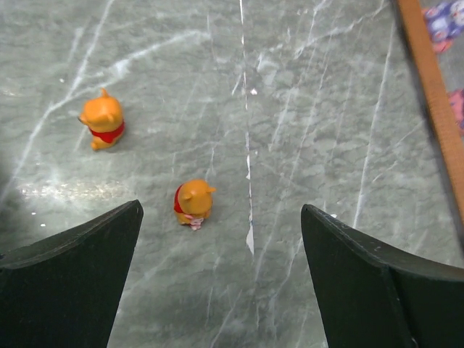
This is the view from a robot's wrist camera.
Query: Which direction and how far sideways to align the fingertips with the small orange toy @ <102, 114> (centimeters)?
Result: Left: 7.8 cm.
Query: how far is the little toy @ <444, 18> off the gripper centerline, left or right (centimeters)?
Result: Right: 25.8 cm.
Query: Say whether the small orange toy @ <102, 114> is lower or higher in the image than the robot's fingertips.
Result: Higher.
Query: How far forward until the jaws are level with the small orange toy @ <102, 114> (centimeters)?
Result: 6.5 cm.
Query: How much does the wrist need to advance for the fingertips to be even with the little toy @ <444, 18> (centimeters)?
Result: 28.3 cm.
